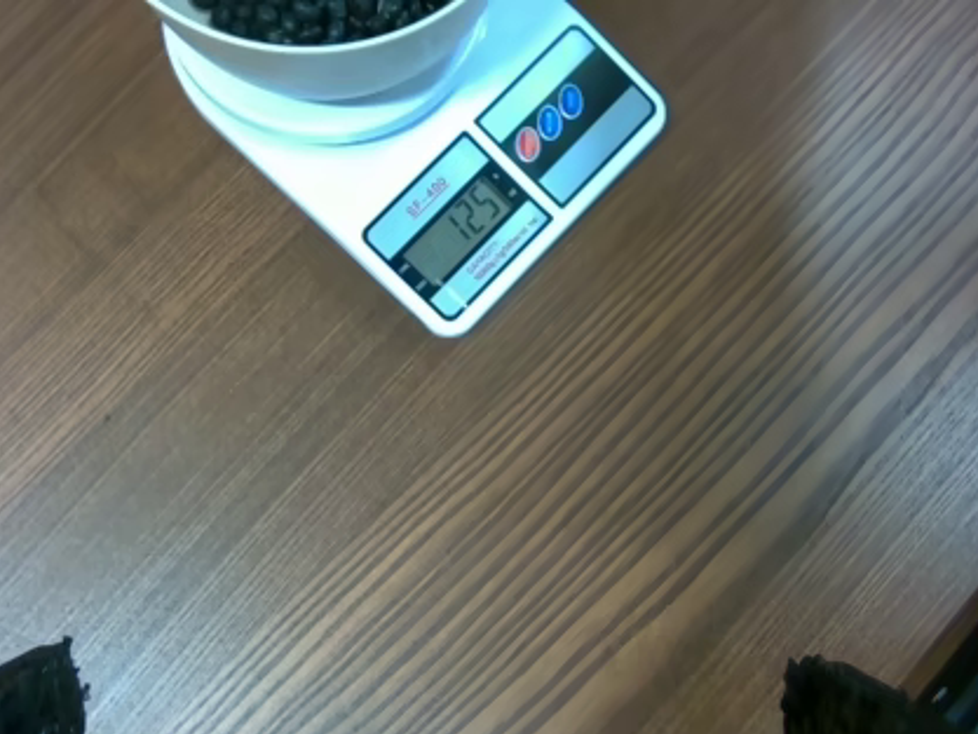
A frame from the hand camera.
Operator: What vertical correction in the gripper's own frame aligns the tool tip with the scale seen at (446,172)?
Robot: up: 1 in
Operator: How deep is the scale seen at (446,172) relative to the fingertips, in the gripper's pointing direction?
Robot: about 11 in
